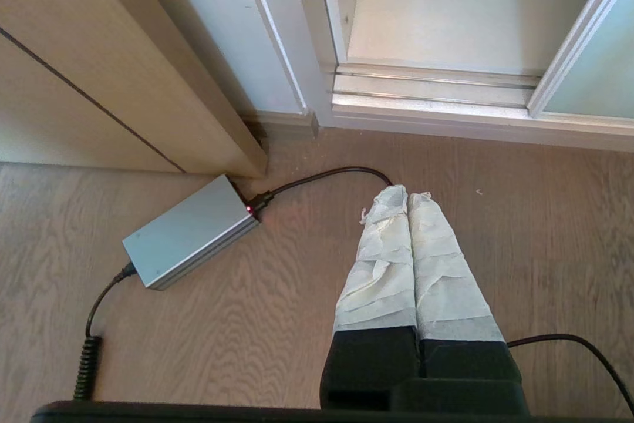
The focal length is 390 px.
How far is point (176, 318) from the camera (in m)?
0.67
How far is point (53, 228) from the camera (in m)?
0.73
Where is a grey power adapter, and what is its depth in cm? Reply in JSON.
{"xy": [209, 221], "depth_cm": 66.9}
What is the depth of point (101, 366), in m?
0.66
